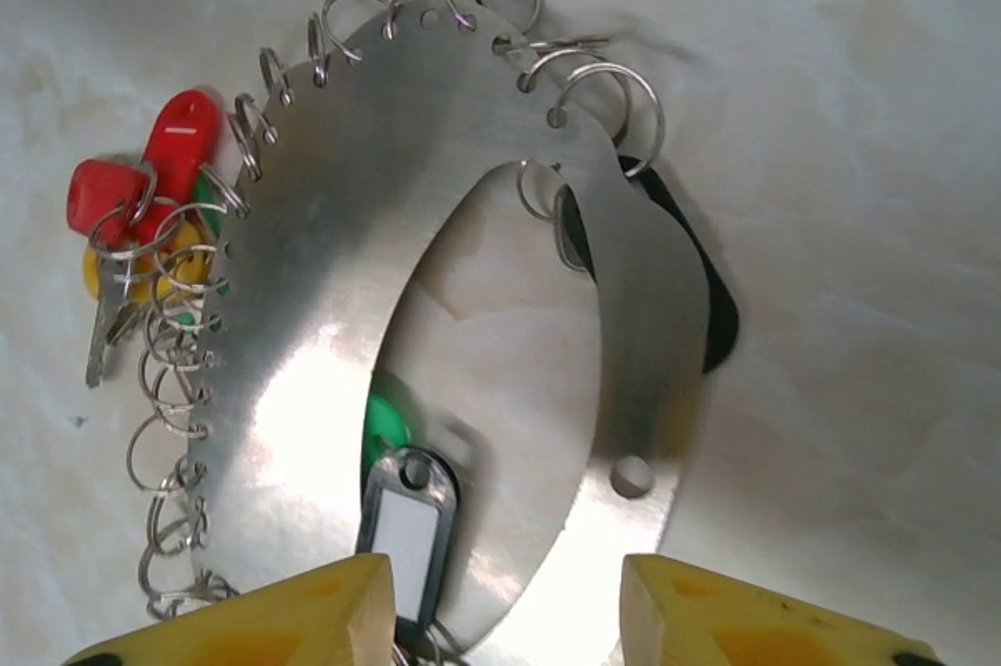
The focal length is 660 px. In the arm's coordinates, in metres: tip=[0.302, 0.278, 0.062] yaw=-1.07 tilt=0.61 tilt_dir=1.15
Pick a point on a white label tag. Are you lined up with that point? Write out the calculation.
White label tag: at (407, 531)
Where the gripper would land if lowered vertically: (598, 509)
Error right in the picture ≈ -0.045 m
Error up in the picture ≈ -0.009 m
Picture right, in the arm's axes = (cos(yaw), sin(yaw)) = (cos(-1.07), sin(-1.07)) = (0.480, -0.877)
Picture up, in the arm's axes = (-sin(yaw), cos(yaw)) = (0.877, 0.480)
Move = error right · picture right + error up · picture up = -0.045 · (0.480, -0.877) + (-0.009) · (0.877, 0.480) = (-0.029, 0.035) m
New position = tip + move = (0.302, 0.278) + (-0.029, 0.035) = (0.273, 0.313) m
Length of the move = √((-0.029)² + 0.035²) = 0.045 m
Lined up (within 0.02 m)? 0.045 ≥ 0.02, so no
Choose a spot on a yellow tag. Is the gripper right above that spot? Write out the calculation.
Yellow tag: at (90, 273)
Where the gripper would land if lowered vertically: (598, 509)
Error right in the picture ≈ -0.147 m
Error up in the picture ≈ 0.056 m
Picture right, in the arm's axes = (cos(yaw), sin(yaw)) = (cos(-1.07), sin(-1.07)) = (0.480, -0.877)
Picture up, in the arm's axes = (-sin(yaw), cos(yaw)) = (0.877, 0.480)
Move = error right · picture right + error up · picture up = -0.147 · (0.480, -0.877) + 0.056 · (0.877, 0.480) = (-0.021, 0.156) m
New position = tip + move = (0.302, 0.278) + (-0.021, 0.156) = (0.281, 0.434) m
Length of the move = √((-0.021)² + 0.156²) = 0.157 m
Lined up (within 0.02 m)? 0.157 ≥ 0.02, so no
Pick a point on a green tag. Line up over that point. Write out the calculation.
Green tag: at (385, 425)
Where the gripper would land if lowered vertically: (598, 509)
Error right in the picture ≈ -0.050 m
Error up in the picture ≈ 0.016 m
Picture right, in the arm's axes = (cos(yaw), sin(yaw)) = (cos(-1.07), sin(-1.07)) = (0.480, -0.877)
Picture up, in the arm's axes = (-sin(yaw), cos(yaw)) = (0.877, 0.480)
Move = error right · picture right + error up · picture up = -0.050 · (0.480, -0.877) + 0.016 · (0.877, 0.480) = (-0.010, 0.052) m
New position = tip + move = (0.302, 0.278) + (-0.010, 0.052) = (0.292, 0.330) m
Length of the move = √((-0.010)² + 0.052²) = 0.053 m
Lined up before moving (within 0.02 m)? 0.053 ≥ 0.02, so no
